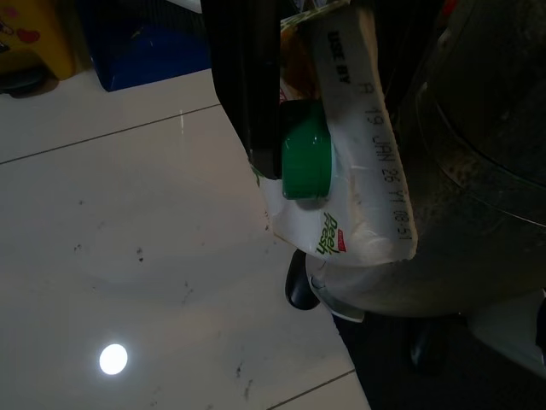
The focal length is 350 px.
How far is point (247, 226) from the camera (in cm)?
60.3
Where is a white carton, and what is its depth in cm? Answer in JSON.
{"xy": [362, 179], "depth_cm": 8.2}
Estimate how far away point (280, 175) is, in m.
0.096
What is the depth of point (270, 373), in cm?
57.5
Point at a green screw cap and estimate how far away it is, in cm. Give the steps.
Pixel: (304, 161)
Opposite edges: (304, 100), (306, 198)
Size in pixels = √((306 − 304)² + (198 − 100)²) = 98 px
Actual size ≈ 2.5 cm
Distance = focal length × actual size / size in pixels = 350 × 2.5 / 98 = 8.9 cm
